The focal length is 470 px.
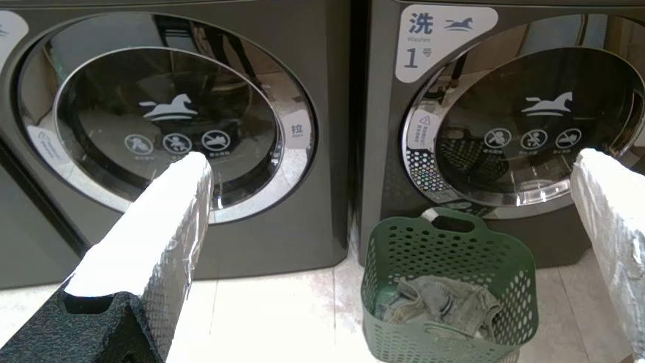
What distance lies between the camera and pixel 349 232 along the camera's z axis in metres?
1.45

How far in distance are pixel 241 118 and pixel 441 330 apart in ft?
2.05

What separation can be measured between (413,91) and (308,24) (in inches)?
8.69

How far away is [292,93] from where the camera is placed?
88.4 centimetres

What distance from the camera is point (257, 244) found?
1.25m

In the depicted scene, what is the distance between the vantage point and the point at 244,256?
1.30 m

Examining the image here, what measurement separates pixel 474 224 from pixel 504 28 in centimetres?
50.7

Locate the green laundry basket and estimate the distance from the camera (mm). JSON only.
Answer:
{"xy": [451, 299], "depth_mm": 1225}

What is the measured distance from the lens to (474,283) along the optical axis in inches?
48.84

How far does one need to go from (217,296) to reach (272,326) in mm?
184

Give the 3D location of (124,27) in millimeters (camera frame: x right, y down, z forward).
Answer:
(-305, -238, 759)

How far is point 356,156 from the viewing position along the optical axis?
3.714 ft

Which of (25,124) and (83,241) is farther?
(83,241)

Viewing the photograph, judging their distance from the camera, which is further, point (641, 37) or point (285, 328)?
point (285, 328)

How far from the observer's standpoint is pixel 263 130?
965 mm

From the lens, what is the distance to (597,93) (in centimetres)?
86.9

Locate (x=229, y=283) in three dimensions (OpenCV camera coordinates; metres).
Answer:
(-0.266, 0.292, 1.389)

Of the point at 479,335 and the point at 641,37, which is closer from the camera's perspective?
the point at 641,37
